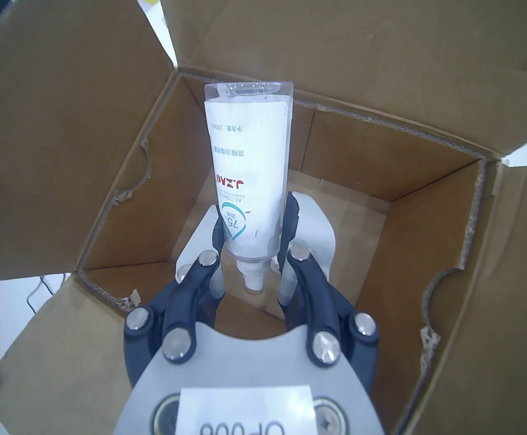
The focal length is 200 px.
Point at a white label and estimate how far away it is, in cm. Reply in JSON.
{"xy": [247, 157], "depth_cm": 9.2}
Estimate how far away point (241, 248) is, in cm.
11.8
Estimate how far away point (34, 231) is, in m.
0.134
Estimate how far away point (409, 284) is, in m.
0.184
